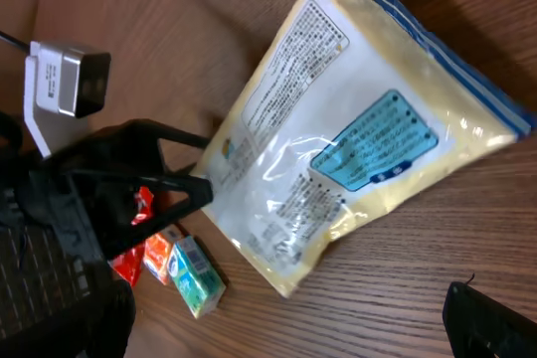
**What is the two-direction offset between the gripper axis and the white pouch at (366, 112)? Round it.**
Right 4 centimeters; up 4 centimeters

**Project the fingertip-to-barcode at (198, 263) vector onto the approach axis: how long is it? Round it.**
20 centimeters

**Does the end effector need a leftward or rightward shift to align with the red snack bag at (127, 263)?**
Left

**State the lateral offset of the barcode at (198, 263) with respect to the gripper tips. Round it.**
Left 10 centimeters

**I need the approach-axis distance from the fingertips to the red snack bag at (127, 263). Round it.**
27 centimeters

**Along the gripper's forward direction, how far do the fingertips have left to the white pouch? Round it.**
8 centimeters

